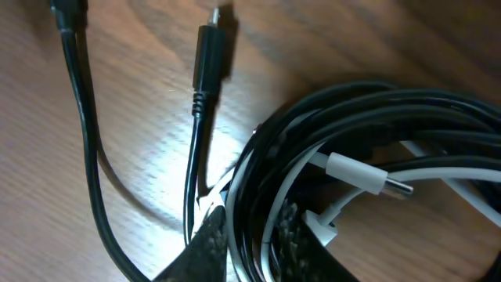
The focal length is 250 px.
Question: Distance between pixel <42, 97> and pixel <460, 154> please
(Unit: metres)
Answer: It comes to 0.161 meters.

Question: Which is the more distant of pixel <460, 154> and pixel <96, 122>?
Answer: It's pixel <96, 122>.

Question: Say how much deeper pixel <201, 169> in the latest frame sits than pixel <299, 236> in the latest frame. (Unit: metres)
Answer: Approximately 0.035 meters.

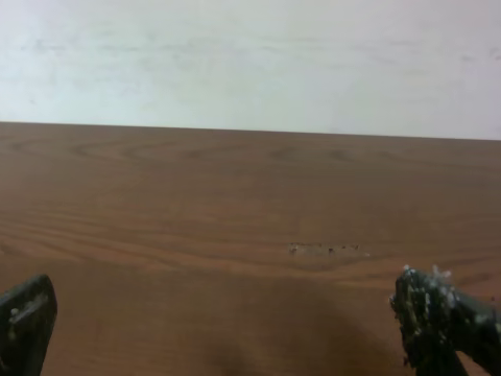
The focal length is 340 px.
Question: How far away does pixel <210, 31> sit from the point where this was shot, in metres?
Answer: Maybe 0.517 meters.

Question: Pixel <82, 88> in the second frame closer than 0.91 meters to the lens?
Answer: yep

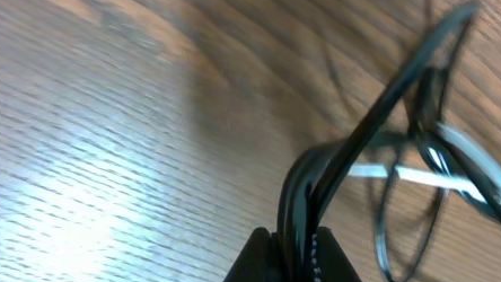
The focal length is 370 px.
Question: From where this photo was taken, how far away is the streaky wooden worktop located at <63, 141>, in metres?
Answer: About 0.164 meters from the camera.

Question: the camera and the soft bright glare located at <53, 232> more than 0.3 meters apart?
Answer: nope

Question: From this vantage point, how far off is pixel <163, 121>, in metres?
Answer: Around 0.168 meters.

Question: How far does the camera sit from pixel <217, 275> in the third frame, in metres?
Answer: About 0.188 meters.

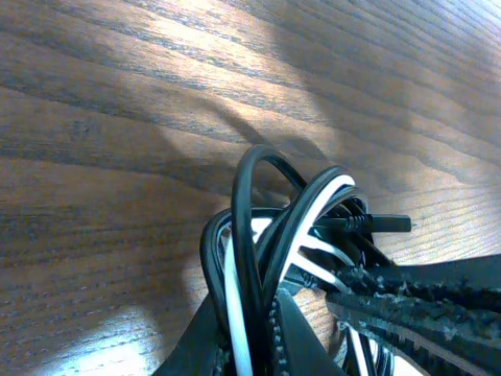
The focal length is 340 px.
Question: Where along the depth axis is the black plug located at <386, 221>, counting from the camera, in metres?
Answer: Its depth is about 0.138 meters.

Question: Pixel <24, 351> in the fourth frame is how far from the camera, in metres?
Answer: Close to 0.083 meters.

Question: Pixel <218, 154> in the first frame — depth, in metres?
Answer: About 0.102 meters from the camera.

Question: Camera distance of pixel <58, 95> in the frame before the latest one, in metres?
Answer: It's roughly 0.160 meters from the lens.

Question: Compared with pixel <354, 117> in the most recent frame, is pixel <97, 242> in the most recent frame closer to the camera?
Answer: yep

